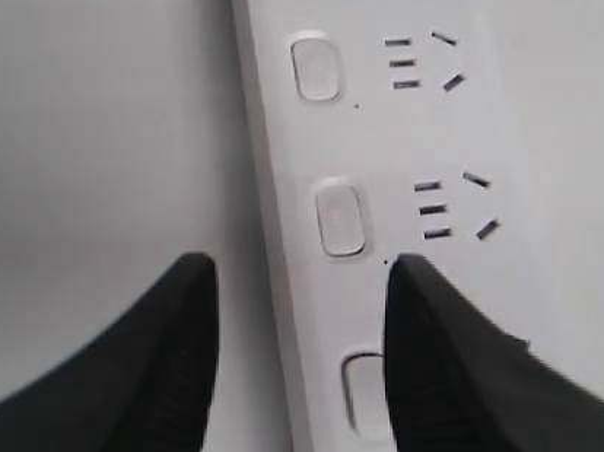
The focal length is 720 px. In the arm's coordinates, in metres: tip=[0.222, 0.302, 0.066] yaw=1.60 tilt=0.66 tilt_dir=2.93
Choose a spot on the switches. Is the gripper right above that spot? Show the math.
Switches: at (342, 220)
Going straight down, the gripper lands at: (238, 346)
Error right in the picture ≈ 0.022 m
Error up in the picture ≈ 0.030 m
Picture right, in the arm's axes = (cos(yaw), sin(yaw)) = (cos(1.60), sin(1.60)) = (-0.029, 1.000)
Picture up, in the arm's axes = (-sin(yaw), cos(yaw)) = (-1.000, -0.029)
Move = error right × picture right + error up × picture up = 0.022 × (-0.029, 1.000) + 0.030 × (-1.000, -0.029) = (-0.031, 0.021) m
Target = tip + move = (0.222, 0.302) + (-0.031, 0.021) = (0.191, 0.323) m
Distance to move = √((-0.031)² + 0.021²) = 0.037 m
Lined up (within 0.02 m)? 0.037 ≥ 0.02, so no
